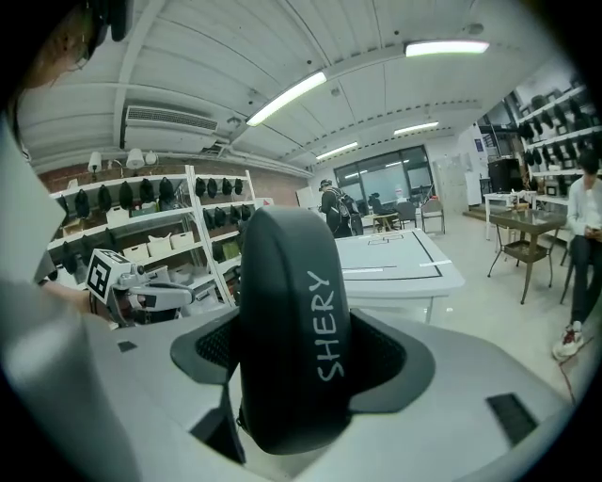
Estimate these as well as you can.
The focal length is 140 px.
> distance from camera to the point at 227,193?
1.84 meters.
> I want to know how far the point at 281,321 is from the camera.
0.08 meters.
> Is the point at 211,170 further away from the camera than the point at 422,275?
Yes.
